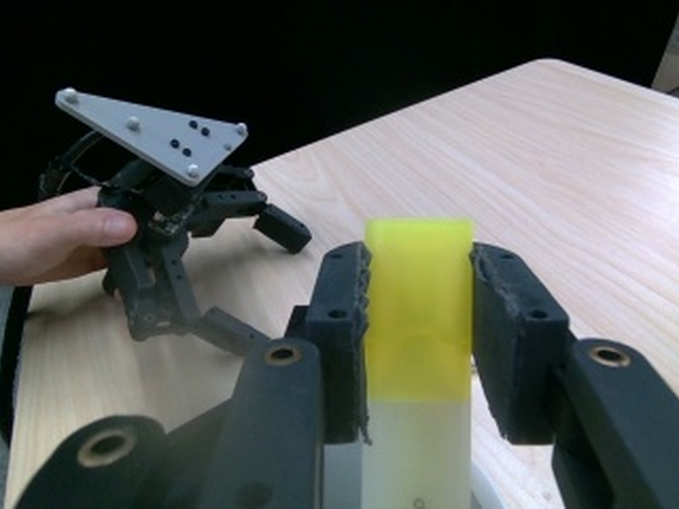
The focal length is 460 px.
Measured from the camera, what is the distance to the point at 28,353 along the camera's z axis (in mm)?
338

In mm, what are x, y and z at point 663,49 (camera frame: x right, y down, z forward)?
(805, -511, 1077)

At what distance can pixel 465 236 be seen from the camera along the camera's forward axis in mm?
96

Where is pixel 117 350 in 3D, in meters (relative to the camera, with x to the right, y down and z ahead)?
(-0.148, 0.065, 0.322)

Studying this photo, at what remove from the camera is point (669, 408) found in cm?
5.4

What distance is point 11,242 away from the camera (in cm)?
27.2

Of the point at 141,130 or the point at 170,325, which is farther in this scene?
the point at 170,325

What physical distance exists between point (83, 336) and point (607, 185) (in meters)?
0.407

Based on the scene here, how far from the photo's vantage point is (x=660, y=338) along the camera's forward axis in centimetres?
24.1

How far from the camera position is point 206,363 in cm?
29.7

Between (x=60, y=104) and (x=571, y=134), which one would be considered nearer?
(x=60, y=104)

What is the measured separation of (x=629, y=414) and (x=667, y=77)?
217.6cm

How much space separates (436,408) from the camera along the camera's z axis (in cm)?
10.1

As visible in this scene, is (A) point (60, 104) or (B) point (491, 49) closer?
(A) point (60, 104)

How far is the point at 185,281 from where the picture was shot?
10.79 inches

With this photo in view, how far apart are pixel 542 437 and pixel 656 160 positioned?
1.245ft

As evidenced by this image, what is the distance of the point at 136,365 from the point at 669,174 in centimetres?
41.5

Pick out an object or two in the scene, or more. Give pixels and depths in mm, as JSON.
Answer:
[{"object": "yellow-capped highlighter", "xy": [419, 308], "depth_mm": 98}]
